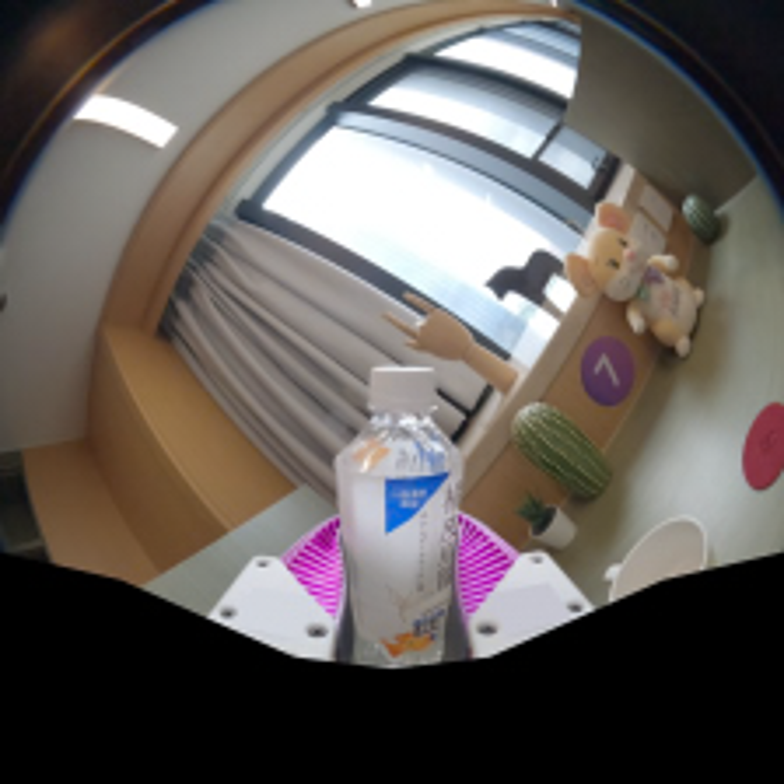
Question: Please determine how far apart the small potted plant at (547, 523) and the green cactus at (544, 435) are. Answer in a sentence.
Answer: The green cactus at (544, 435) lies at a distance from the small potted plant at (547, 523) of about 13.8 cm.

